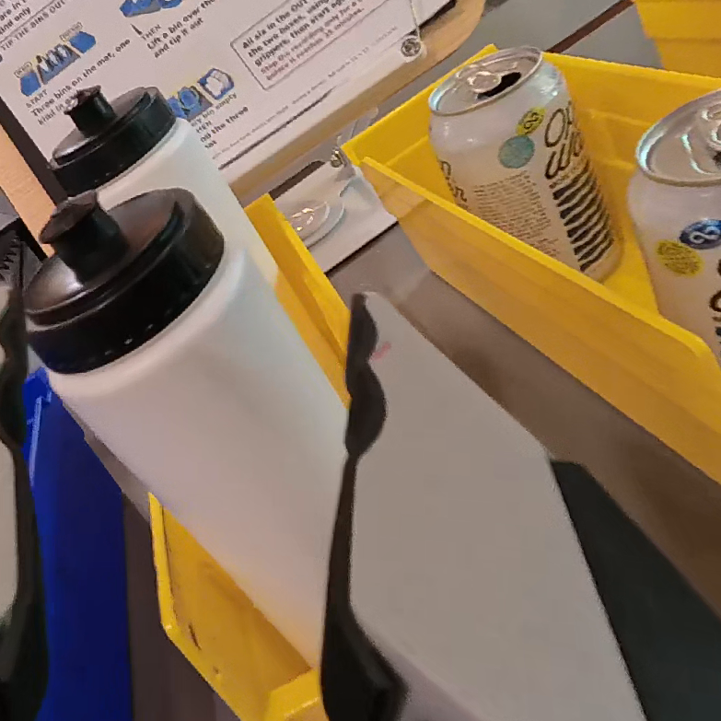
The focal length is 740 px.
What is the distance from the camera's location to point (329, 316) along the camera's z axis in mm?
352

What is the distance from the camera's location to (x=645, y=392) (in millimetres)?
313

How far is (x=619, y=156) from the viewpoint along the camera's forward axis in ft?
1.357

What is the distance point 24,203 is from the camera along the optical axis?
46.1 centimetres

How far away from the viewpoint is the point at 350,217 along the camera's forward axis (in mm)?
609

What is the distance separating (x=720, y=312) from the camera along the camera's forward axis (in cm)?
27.8

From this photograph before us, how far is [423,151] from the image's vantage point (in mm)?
475

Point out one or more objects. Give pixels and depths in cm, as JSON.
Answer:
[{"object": "blue bin", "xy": [74, 548], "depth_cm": 35.2}]

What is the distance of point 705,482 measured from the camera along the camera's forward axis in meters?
0.325
